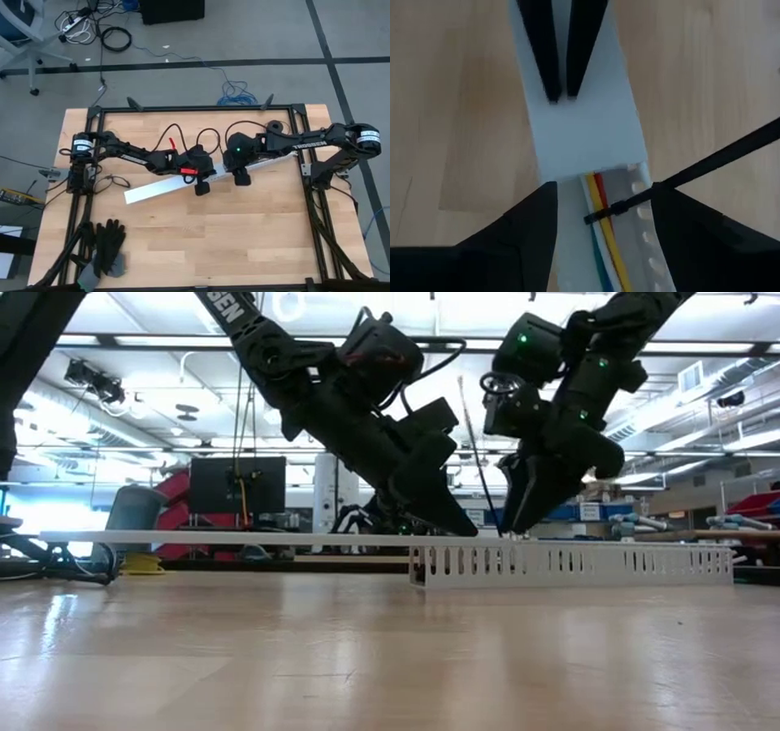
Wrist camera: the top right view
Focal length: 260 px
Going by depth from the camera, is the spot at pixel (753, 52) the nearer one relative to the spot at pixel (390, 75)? No.
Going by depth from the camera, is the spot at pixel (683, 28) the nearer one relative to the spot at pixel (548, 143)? No.
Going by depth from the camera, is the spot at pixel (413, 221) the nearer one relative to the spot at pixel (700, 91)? Yes.
